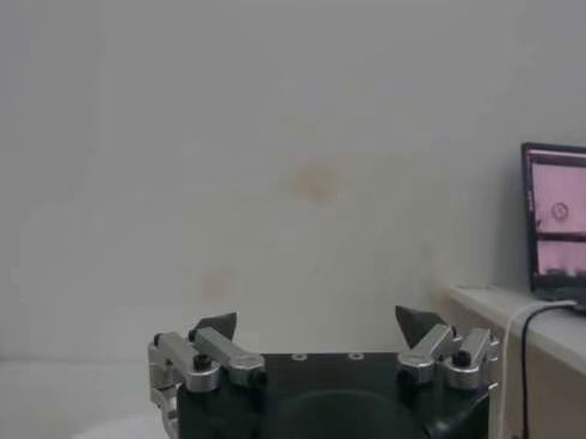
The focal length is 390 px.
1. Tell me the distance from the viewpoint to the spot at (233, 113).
about 652 millimeters
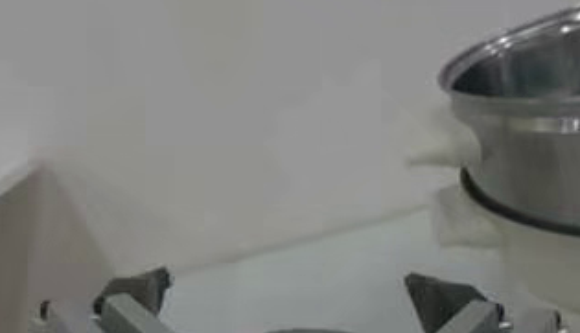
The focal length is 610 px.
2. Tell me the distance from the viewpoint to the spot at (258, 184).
about 766 millimeters
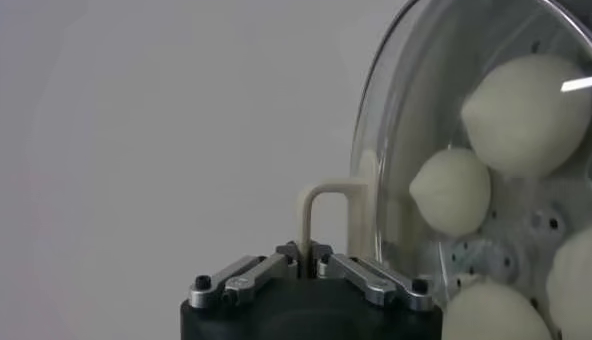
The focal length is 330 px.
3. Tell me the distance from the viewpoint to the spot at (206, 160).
about 519 millimeters
